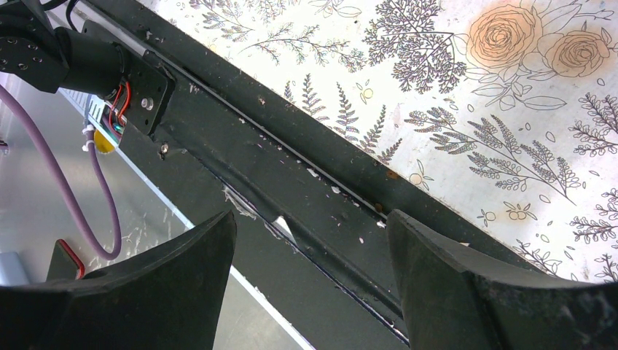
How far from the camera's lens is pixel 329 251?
0.251 m

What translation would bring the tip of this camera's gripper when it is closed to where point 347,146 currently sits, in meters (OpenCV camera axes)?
(0.028, -0.043, 0.098)

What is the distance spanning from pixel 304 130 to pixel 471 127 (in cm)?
12.7

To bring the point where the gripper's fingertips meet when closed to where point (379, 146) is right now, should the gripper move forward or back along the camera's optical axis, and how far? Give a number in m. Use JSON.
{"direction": "forward", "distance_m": 0.084}

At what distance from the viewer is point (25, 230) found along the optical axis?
1.657ft

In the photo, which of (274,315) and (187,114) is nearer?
(274,315)

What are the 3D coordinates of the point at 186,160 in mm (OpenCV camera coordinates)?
(-129, -18, 325)

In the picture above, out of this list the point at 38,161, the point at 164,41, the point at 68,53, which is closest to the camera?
the point at 68,53

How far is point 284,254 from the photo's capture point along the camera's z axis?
268mm

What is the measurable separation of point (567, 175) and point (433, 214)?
7.8cm

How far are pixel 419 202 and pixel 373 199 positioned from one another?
0.110ft

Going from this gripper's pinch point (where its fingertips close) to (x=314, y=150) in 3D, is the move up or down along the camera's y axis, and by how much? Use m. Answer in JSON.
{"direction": "up", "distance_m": 0.042}

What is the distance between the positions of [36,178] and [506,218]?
24.81 inches

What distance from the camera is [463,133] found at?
0.207 m

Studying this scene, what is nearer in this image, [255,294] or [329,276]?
[329,276]

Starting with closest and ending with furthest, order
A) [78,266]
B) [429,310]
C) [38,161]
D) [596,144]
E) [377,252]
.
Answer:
[429,310], [596,144], [377,252], [78,266], [38,161]

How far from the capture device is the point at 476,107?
0.667 ft

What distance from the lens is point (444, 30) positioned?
212mm

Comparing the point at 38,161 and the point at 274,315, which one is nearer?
the point at 274,315

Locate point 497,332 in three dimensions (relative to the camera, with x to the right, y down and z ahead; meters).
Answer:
(0.036, 0.030, 0.061)

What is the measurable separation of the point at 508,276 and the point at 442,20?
0.198 metres

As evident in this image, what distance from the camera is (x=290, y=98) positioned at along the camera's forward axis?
0.888 feet

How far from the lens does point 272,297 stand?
27.4 cm

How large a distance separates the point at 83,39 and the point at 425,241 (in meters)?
0.399

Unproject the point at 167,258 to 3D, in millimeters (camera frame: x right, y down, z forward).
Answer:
(-41, 22, 88)

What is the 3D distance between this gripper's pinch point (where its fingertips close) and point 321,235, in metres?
0.109

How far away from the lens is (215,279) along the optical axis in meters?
0.119
